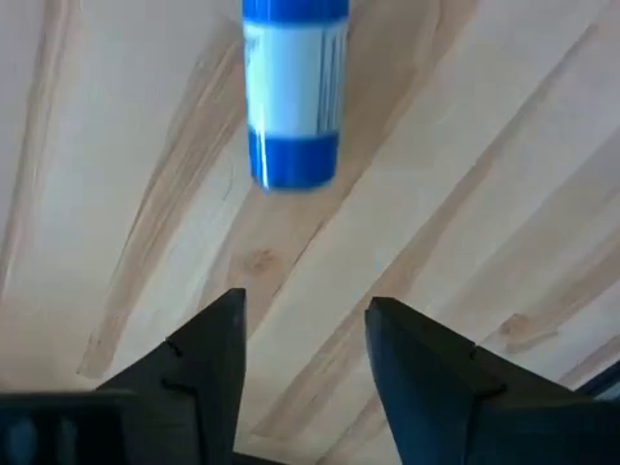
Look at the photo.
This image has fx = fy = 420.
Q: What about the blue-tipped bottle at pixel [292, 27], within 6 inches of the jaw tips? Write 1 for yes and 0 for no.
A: 1
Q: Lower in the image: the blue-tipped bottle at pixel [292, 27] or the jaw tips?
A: the jaw tips
